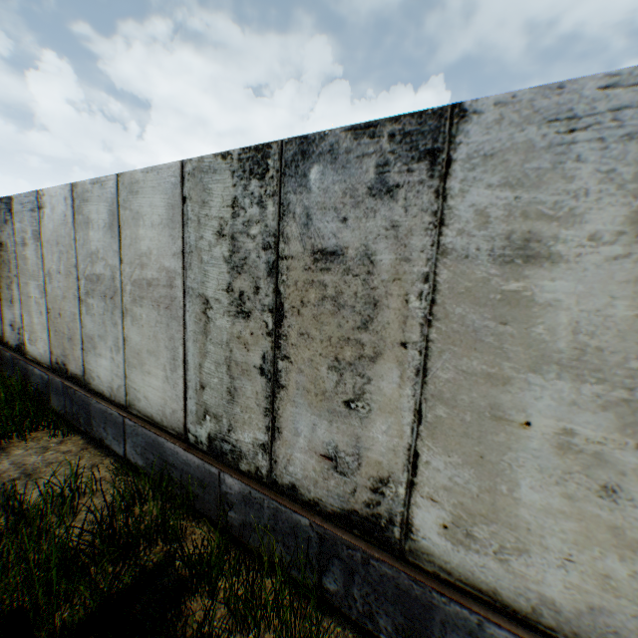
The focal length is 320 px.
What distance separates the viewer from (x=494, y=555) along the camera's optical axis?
1.93 m

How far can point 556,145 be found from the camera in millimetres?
1574

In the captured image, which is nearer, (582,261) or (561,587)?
(582,261)

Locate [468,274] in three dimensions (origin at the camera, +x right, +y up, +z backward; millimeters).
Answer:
(863, 257, -1847)

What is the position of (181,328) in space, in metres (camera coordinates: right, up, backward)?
(-1.45, -0.10, -3.37)

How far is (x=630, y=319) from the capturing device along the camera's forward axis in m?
1.50

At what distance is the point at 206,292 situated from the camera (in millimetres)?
3092

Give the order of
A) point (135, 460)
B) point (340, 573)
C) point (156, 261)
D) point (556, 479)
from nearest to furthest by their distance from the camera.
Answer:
point (556, 479), point (340, 573), point (156, 261), point (135, 460)

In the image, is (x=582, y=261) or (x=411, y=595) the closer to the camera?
(x=582, y=261)

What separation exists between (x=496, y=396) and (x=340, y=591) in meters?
2.06

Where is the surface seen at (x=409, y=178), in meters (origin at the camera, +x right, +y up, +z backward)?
(0.56, 0.86, -1.97)

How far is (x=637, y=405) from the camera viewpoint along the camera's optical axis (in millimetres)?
1514

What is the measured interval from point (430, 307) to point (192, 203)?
2.42 metres

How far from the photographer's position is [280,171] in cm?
248

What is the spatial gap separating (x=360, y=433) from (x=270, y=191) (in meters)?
1.99

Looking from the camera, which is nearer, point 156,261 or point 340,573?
point 340,573

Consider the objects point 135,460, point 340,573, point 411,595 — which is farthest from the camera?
point 135,460

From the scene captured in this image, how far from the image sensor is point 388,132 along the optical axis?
6.58 feet

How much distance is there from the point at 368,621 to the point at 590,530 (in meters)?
1.76

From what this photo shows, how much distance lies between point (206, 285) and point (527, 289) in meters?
2.60

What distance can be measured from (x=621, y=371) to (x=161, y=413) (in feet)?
13.3

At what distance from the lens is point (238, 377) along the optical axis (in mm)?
2975

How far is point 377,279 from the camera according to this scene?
7.04 feet
